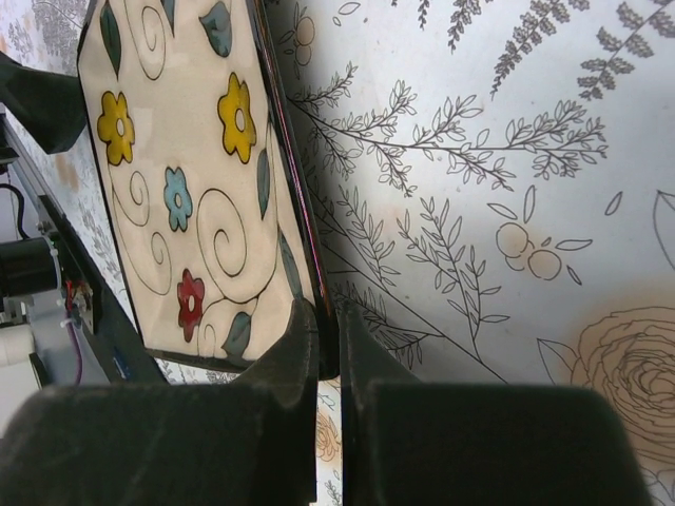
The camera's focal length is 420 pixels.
Q1. Length of the straight line joining pixel 431,163 and pixel 103,190?
A: 8.2 cm B: 14.4 cm C: 25.4 cm
A1. C: 25.4 cm

Q2. How much farther from the viewer is pixel 103,190 than pixel 363,136?
A: 21.9 cm B: 14.7 cm
A2. B: 14.7 cm

Q3. Depth-wise, pixel 449,225 or pixel 605,350: which comes first?
A: pixel 449,225 B: pixel 605,350
A3. B: pixel 605,350

Q4. Depth-wise, pixel 493,182 or pixel 205,374: which comes first?
A: pixel 493,182 B: pixel 205,374
A4. A: pixel 493,182

Q5. Estimate how far from the lens pixel 431,163 is.
A: 19.6 cm B: 12.5 cm
A5. B: 12.5 cm

Q6. Say how far pixel 605,350 is from pixel 363,136.
A: 9.5 cm B: 20.8 cm
A6. A: 9.5 cm

